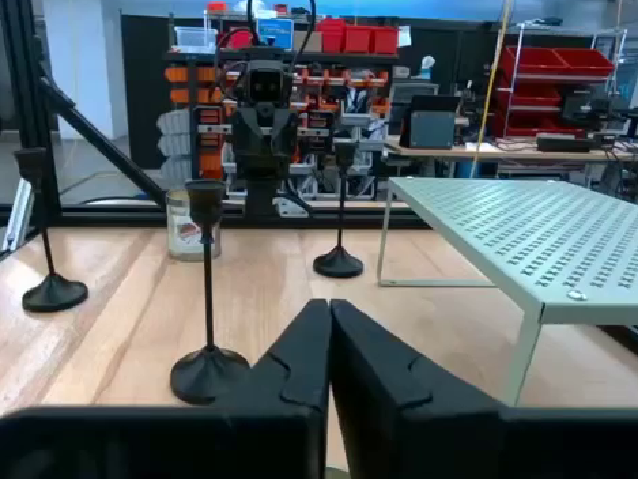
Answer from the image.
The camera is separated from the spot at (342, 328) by 9 centimetres.
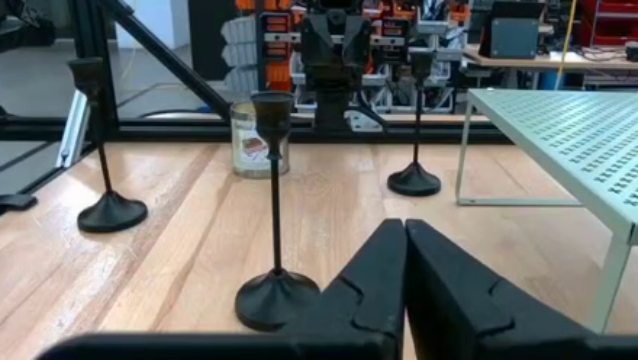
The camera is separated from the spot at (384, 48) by 58 centimetres.
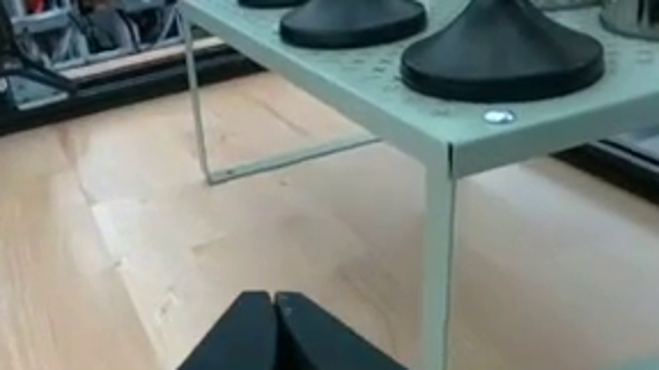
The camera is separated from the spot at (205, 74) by 75 centimetres.
